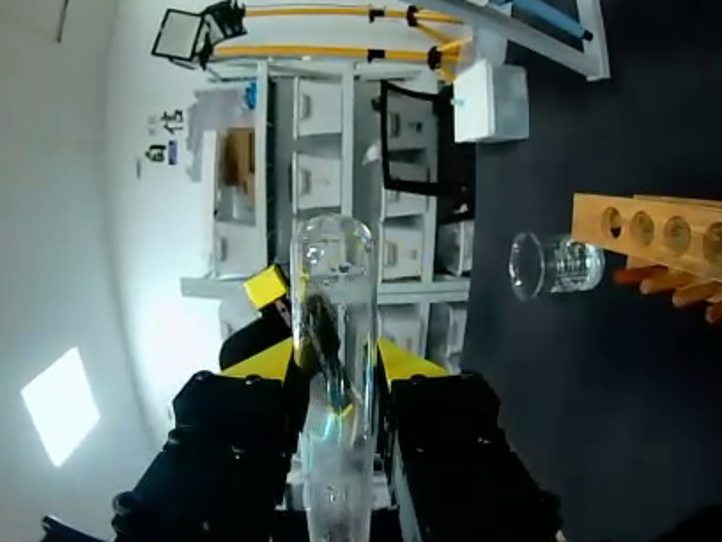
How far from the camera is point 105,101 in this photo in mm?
1933

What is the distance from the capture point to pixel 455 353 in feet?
6.88

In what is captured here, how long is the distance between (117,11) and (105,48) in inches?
12.33

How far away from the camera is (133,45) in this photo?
6.031 feet

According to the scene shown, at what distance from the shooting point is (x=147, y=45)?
6.076ft

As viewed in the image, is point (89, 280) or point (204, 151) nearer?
point (204, 151)

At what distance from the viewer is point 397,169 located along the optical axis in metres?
1.79

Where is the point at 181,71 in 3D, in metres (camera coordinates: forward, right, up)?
(1.937, -1.153, 1.238)

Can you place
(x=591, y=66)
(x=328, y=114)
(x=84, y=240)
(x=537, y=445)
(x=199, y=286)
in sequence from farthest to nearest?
(x=84, y=240), (x=199, y=286), (x=328, y=114), (x=537, y=445), (x=591, y=66)

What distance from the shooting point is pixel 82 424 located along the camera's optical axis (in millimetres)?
1791

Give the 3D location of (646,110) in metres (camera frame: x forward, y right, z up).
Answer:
(0.224, 0.245, 0.119)

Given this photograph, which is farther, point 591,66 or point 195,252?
point 195,252

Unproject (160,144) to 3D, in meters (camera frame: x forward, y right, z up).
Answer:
(2.066, -1.304, 0.782)

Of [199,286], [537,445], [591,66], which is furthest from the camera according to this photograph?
[199,286]

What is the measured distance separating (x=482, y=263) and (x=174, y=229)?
216.8 cm

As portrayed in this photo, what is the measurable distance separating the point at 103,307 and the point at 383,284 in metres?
1.97

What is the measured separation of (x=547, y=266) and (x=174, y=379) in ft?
9.58

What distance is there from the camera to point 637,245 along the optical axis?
0.18 m

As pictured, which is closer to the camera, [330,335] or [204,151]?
[330,335]

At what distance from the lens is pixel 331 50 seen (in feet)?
4.68

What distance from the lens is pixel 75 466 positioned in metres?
1.69

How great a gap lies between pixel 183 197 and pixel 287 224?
72.6cm

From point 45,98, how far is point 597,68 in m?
2.36
